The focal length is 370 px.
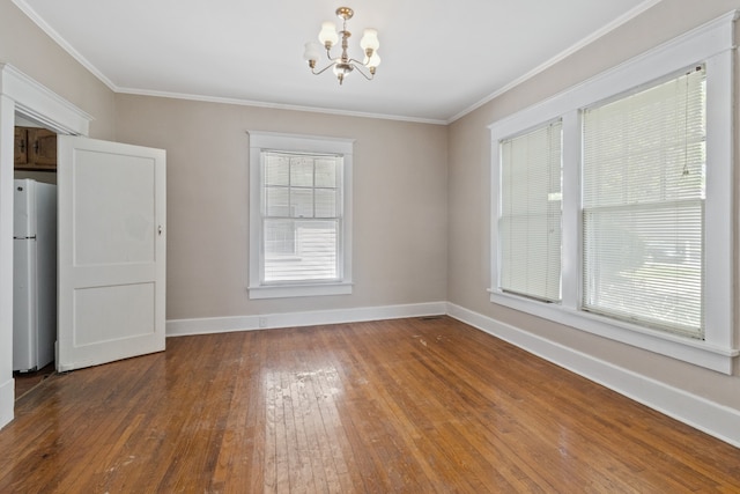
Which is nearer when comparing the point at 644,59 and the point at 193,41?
the point at 644,59

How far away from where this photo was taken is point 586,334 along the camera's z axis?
10.4 ft

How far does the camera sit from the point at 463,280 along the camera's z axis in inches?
200

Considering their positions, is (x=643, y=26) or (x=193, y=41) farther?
(x=193, y=41)

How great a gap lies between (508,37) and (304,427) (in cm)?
337

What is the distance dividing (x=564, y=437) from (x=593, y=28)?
3039 millimetres

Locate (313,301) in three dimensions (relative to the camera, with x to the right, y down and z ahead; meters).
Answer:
(-0.74, 0.72, 4.89)

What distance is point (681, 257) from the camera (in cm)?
248

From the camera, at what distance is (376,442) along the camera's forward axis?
7.14 ft

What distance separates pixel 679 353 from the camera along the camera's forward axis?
2.46 m

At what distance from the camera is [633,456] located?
204 cm

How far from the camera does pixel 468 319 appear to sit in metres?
4.89

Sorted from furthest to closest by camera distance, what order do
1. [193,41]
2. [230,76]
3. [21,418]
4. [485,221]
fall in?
1. [485,221]
2. [230,76]
3. [193,41]
4. [21,418]

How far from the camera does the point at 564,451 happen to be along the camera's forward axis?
6.86 ft

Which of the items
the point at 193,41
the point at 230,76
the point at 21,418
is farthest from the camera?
the point at 230,76

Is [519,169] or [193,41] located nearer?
[193,41]

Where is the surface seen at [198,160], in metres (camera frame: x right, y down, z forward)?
(-2.06, -1.04, 4.42)

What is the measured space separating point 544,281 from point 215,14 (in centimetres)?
368

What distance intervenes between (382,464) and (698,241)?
2.42 metres

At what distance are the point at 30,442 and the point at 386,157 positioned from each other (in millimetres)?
4415

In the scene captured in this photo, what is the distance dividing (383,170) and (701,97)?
3384 millimetres

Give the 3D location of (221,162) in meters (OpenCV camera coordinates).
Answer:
(-1.81, -1.03, 4.50)

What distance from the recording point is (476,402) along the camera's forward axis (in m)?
2.70
